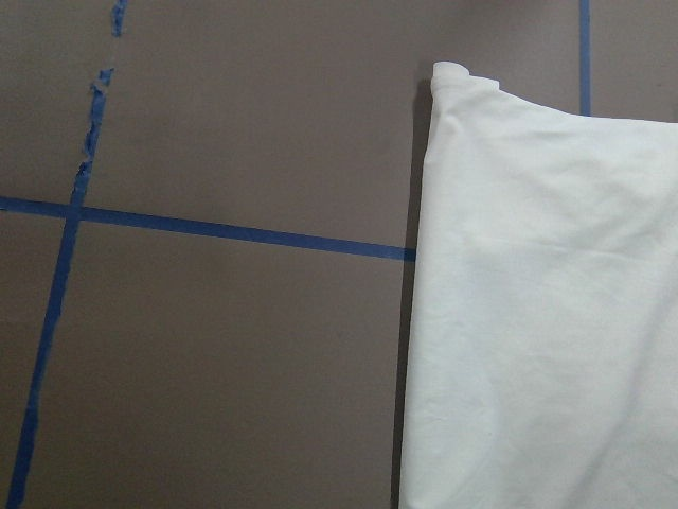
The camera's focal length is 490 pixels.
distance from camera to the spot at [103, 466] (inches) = 12.9
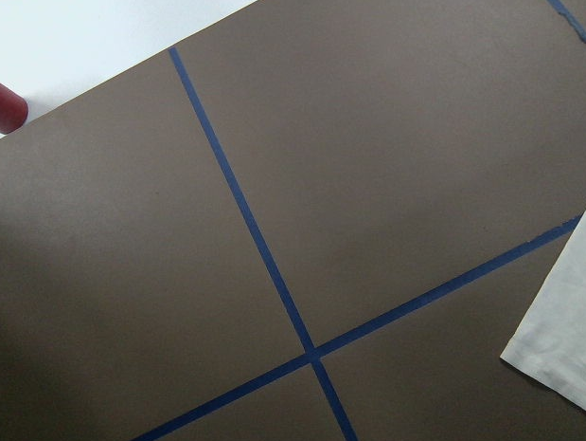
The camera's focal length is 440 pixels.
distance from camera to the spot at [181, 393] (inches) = 17.2
